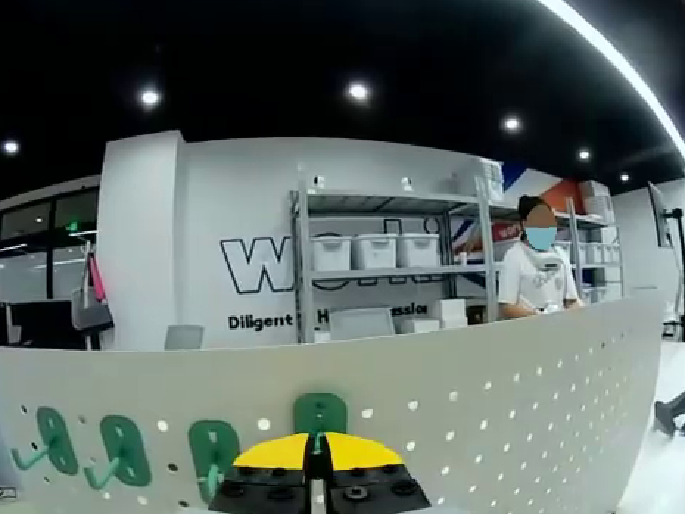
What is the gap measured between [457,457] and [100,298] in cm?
250.0

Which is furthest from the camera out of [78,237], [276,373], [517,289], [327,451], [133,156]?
[78,237]

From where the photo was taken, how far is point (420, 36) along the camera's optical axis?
1.943 meters

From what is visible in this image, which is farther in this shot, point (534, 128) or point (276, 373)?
point (534, 128)

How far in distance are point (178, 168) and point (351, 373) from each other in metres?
2.616

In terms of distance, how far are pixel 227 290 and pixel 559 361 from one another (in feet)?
8.148

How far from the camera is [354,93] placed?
7.232 feet

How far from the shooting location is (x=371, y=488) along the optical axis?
0.204ft

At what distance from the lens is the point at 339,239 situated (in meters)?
2.105

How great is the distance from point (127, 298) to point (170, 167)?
1091 millimetres

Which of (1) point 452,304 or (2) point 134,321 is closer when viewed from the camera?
(2) point 134,321

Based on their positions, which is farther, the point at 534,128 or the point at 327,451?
the point at 534,128

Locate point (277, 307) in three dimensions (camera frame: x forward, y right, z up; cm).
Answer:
(248.7, -52.9, -40.8)

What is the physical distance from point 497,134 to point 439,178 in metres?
1.080

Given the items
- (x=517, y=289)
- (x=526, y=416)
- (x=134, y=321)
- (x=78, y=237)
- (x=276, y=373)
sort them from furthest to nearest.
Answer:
(x=78, y=237), (x=134, y=321), (x=517, y=289), (x=526, y=416), (x=276, y=373)

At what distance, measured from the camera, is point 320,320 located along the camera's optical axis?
2.558 metres

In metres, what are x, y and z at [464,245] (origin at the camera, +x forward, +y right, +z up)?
(2.938, 1.219, 0.136)

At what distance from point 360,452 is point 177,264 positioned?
245.3 centimetres

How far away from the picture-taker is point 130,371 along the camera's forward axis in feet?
0.378

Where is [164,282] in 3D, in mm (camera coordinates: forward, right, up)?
(2035, -1316, -163)

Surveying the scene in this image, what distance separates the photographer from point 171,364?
0.398 ft

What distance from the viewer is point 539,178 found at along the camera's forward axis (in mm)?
3540

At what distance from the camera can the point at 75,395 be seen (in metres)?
0.104
